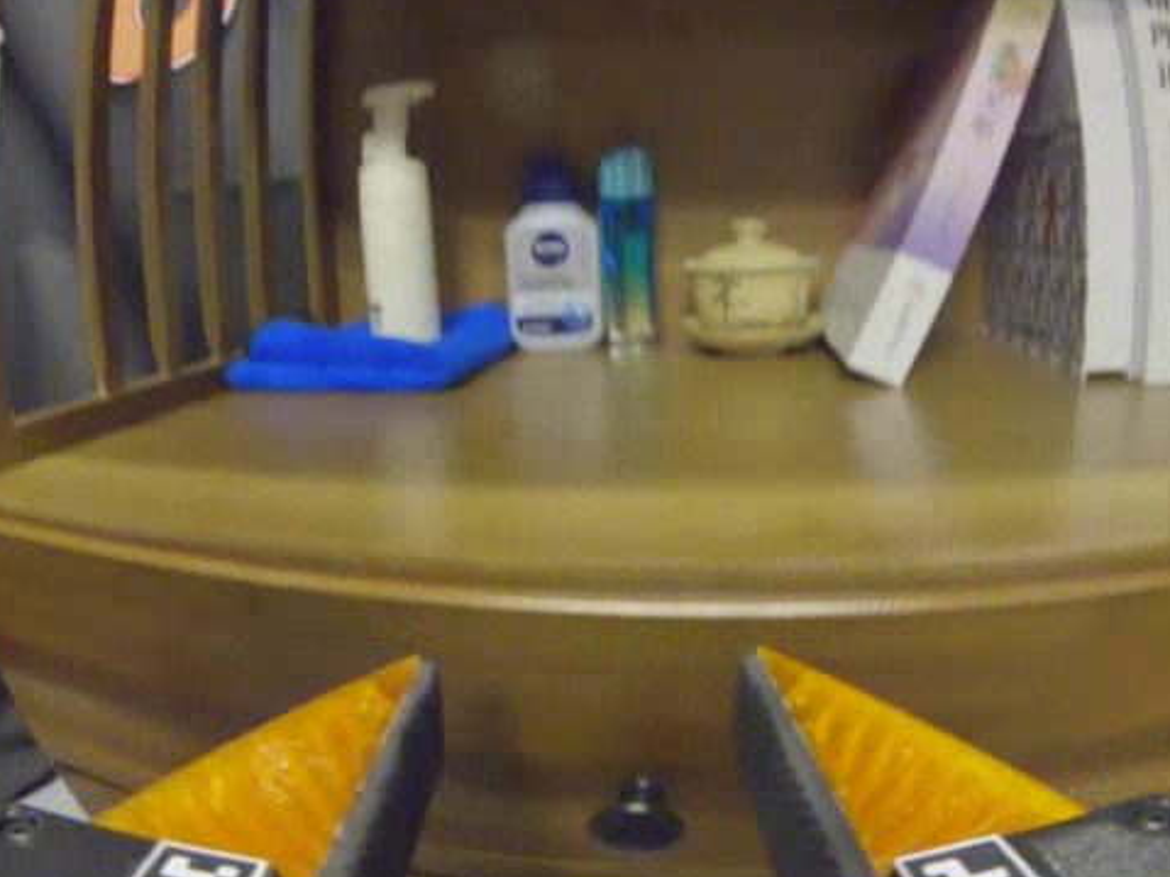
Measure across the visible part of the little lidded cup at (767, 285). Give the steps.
Physical size: about 7.8 cm
Opposite edges: (685, 285), (819, 285)
Size in pixels = 819 - 685 = 134 px
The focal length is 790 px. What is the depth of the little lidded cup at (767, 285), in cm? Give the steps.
Depth = focal length * physical size / size in pixels = 790 * 7.8 / 134 = 46.0 cm
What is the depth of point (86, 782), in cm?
21.4
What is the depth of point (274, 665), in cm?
18.7
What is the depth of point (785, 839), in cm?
9.7
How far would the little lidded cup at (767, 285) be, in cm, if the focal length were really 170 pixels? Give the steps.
Depth = focal length * physical size / size in pixels = 170 * 7.8 / 134 = 9.9 cm
